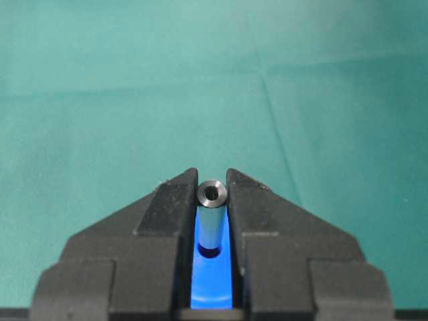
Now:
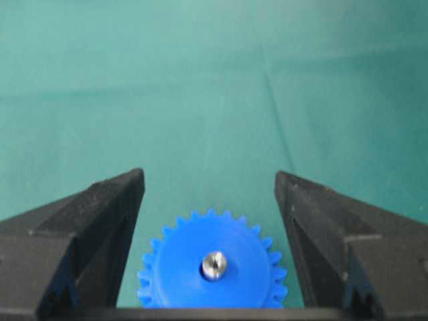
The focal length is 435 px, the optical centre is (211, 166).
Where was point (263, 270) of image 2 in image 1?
hidden
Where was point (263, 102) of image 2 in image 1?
[258, 103]
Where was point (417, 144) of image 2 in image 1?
[403, 142]
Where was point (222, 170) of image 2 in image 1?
[220, 165]
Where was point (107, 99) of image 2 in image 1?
[112, 99]
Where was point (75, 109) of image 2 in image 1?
[82, 107]
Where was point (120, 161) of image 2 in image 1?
[124, 156]
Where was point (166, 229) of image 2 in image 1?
hidden
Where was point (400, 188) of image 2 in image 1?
[387, 182]
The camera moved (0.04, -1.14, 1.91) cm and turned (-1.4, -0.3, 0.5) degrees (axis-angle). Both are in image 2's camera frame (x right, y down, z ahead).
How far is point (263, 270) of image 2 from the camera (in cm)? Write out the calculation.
Same point in image 1: hidden, so can't triangulate
Depth ≈ 21.8 cm
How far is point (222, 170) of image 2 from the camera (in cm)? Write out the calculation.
Same point in image 1: (220, 165)
Lens distortion: small
Corrected for the turn = (220, 165) rotated by (1.4, 0.3, -0.5) degrees = (222, 154)
Shift in y = 154 − 170 = -16 px
Pixels from centre = 154 − 166 = -12 px
Depth = (focal length × move down − pixels from centre × move ahead) / shift = (435 × (-1.14) − (-12) × 1.91) / (-16) = (-495.9 − (-22.92)) / (-16) = -472.98 / (-16) = 29.6 cm
